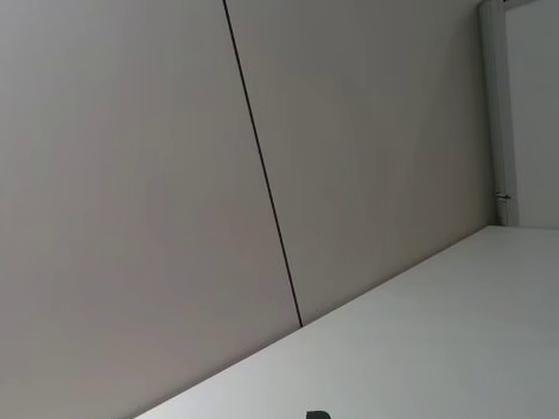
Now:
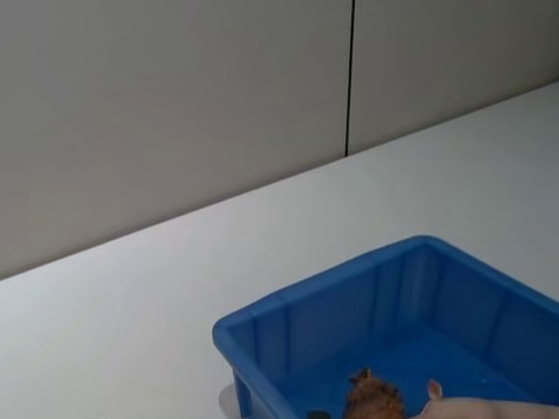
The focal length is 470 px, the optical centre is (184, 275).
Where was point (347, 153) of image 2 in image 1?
[301, 323]
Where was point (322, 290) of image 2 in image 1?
out of view
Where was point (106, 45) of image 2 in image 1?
[55, 278]
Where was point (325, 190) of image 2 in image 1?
[280, 367]
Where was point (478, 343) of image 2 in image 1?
out of view
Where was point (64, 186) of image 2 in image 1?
[28, 404]
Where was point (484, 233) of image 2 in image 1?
[430, 395]
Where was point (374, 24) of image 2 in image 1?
[294, 215]
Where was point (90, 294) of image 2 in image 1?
out of view
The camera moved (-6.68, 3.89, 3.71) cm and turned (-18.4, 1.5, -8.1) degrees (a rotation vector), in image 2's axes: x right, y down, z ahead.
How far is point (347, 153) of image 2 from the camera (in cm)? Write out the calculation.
Match in image 1: (301, 323)
Lens distortion: small
With the camera's turn undone = (301, 323) rotated by (18.4, -1.5, 8.1) degrees = (292, 186)
Disparity in x = 292 - 347 = -55 px
Pixels from centre = 292 - 184 = 108 px
Depth = (focal length * move right - pixels from centre * move ahead) / disparity = (470 * (-6.68) - 108 * 3.71) / (-55) = (-3139.6 - 400.68) / (-55) = -3540.28 / (-55) = 64.4 cm
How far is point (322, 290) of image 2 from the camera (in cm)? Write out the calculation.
Match in image 1: out of view, so can't triangulate
Depth by eye ≈ 29.7 cm
